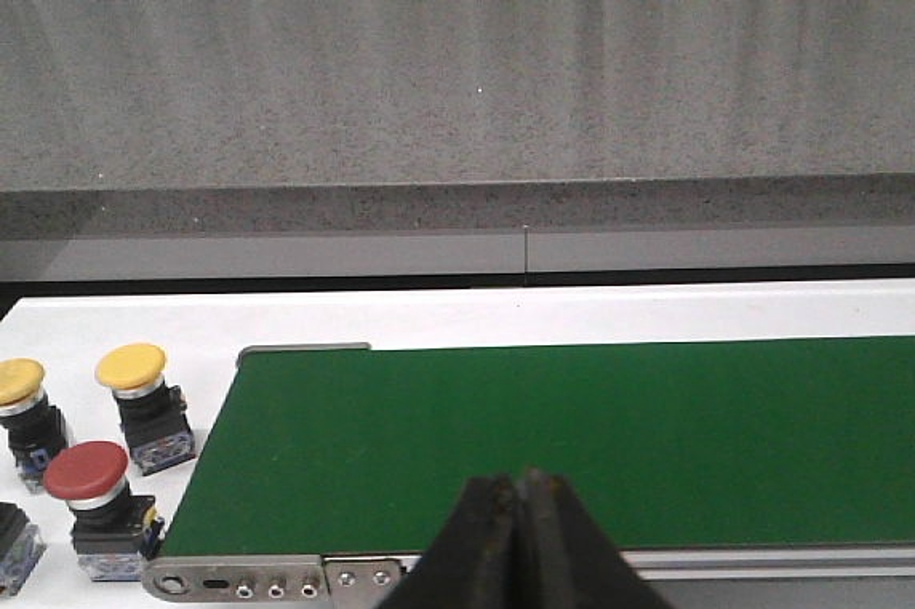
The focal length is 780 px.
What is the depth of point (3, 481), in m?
0.483
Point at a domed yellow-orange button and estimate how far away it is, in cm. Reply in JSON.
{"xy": [133, 366], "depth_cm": 45.2}
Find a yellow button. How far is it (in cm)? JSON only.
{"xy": [23, 374], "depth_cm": 44.7}
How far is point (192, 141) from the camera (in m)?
0.650
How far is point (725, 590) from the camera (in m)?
0.412
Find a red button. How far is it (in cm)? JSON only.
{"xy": [87, 470], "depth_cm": 38.7}
